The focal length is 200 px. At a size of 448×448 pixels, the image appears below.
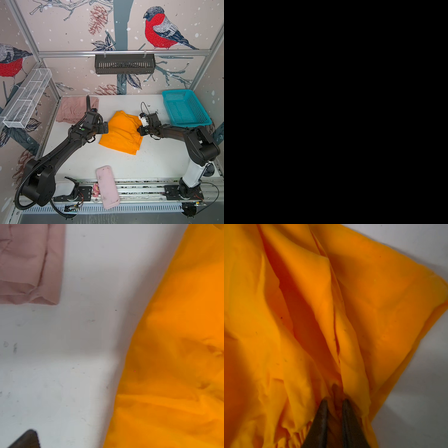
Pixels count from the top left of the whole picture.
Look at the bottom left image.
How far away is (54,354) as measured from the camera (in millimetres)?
240

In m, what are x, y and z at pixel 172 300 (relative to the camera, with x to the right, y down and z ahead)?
(0.066, -0.037, 0.212)

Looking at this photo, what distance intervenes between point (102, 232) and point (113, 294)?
0.086 metres

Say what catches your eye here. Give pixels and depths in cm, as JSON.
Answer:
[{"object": "orange shorts", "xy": [208, 349], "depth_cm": 21.2}]

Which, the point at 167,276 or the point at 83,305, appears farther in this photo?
the point at 83,305

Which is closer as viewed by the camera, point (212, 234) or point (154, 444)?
point (154, 444)

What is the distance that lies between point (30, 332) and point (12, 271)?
0.210 feet

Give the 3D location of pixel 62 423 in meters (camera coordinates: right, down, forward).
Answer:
(-0.050, 0.085, 0.228)

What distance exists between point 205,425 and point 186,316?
0.337 ft

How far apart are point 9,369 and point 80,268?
135mm

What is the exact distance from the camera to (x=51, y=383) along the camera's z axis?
0.234 metres

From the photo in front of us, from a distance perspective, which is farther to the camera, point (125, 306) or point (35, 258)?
point (125, 306)

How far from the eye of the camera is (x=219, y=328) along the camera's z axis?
213 millimetres

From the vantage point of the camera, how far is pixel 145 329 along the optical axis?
0.705 feet

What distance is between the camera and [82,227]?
0.273 m

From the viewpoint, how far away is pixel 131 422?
0.195 metres

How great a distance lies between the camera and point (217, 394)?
194mm

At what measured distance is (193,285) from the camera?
0.209 meters
